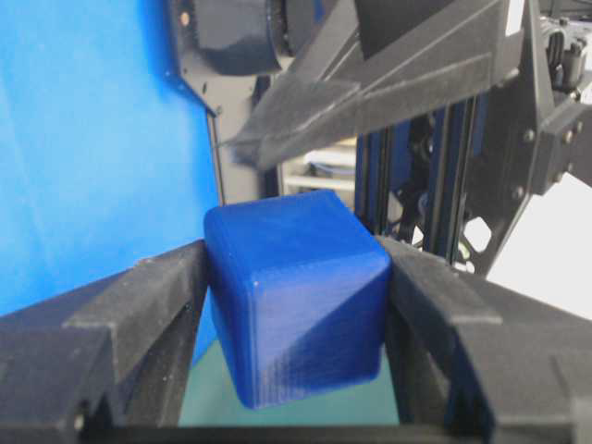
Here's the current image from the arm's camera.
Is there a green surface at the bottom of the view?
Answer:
Yes, there is.
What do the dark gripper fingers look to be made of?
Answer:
Probably black plastic
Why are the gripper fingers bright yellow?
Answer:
They aren't yellow; the gripper fingers are dark grey or black.
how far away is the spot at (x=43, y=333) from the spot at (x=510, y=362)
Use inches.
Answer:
2.7
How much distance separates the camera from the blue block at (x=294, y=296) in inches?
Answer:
5.5
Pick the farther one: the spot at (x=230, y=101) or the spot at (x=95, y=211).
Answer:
spot at (x=230, y=101)
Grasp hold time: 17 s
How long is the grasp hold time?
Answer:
17 s
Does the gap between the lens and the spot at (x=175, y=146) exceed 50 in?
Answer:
no
